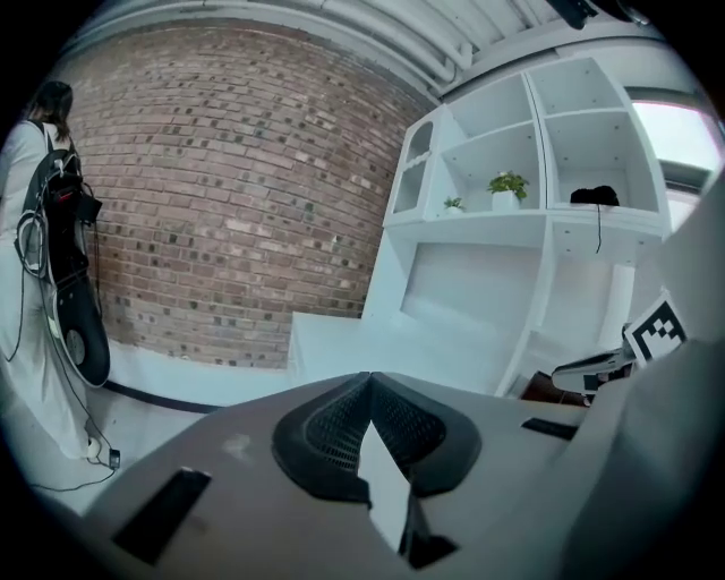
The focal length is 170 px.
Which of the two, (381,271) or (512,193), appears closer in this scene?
(512,193)

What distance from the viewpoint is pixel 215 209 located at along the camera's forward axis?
577 millimetres

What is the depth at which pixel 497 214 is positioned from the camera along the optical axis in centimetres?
36.7

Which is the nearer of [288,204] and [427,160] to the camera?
[427,160]

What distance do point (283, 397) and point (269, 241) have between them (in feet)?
2.707

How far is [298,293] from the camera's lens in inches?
33.55

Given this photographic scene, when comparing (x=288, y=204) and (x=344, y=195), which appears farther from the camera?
(x=344, y=195)

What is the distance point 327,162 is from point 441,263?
2.592ft

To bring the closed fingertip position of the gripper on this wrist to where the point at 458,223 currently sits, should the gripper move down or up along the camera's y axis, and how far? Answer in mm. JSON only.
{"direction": "up", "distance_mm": 276}

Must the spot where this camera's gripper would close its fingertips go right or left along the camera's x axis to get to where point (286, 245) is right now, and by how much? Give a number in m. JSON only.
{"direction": "left", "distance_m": 0.394}

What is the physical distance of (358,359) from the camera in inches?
19.89

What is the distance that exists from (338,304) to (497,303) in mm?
785

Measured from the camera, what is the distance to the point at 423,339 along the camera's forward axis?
2.672ft

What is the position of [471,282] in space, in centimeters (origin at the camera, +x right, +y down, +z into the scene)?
(47.2, -3.1, 69.9)

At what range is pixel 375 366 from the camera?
0.489 metres

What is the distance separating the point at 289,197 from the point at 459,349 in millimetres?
1061

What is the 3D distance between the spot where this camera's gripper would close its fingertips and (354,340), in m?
0.549

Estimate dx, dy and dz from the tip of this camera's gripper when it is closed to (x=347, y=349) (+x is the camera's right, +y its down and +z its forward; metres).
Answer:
(-0.071, 0.146, 0.440)

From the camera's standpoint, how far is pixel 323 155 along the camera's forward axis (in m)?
0.732

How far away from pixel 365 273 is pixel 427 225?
1.548 feet

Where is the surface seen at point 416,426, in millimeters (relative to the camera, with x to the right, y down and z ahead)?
(23, 64, 66)

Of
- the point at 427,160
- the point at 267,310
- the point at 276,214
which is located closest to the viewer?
the point at 427,160

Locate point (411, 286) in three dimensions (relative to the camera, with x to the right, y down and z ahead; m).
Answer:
(0.278, -0.021, 1.028)

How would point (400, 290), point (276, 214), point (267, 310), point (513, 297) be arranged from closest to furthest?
point (513, 297) → point (276, 214) → point (267, 310) → point (400, 290)

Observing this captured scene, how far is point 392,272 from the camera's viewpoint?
3.020ft

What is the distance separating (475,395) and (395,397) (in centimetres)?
4.0

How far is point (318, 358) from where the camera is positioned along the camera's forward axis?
0.452 m
